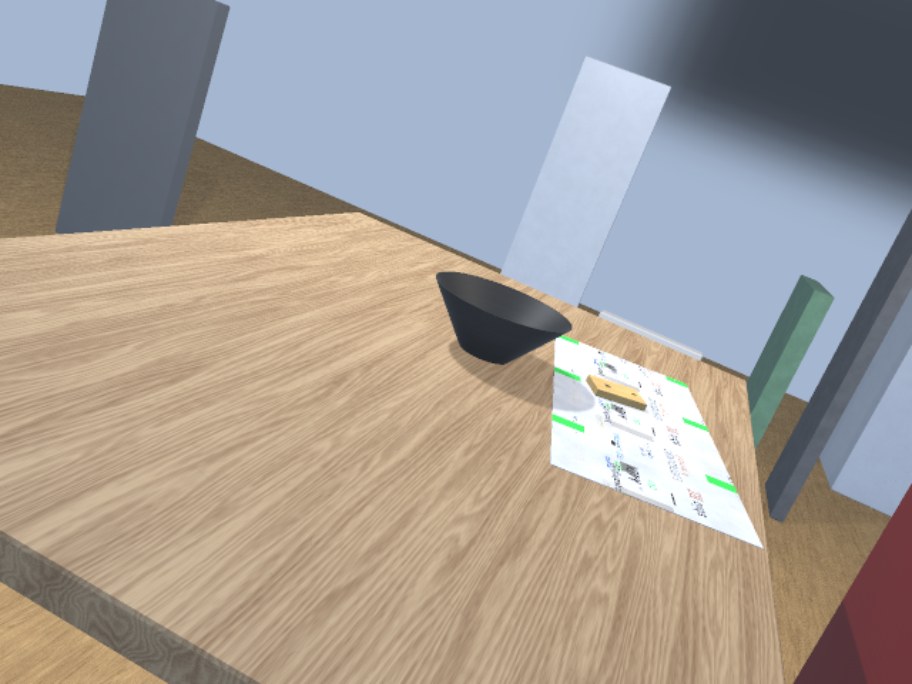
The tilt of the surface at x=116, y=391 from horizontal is 0 degrees.
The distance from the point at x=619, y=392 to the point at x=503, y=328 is 20.3 centimetres.
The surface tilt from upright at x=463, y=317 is 39 degrees.
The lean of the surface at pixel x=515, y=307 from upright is 38 degrees.
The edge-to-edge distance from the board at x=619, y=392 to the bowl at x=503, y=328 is 8.3 centimetres.
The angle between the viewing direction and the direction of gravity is 74 degrees.
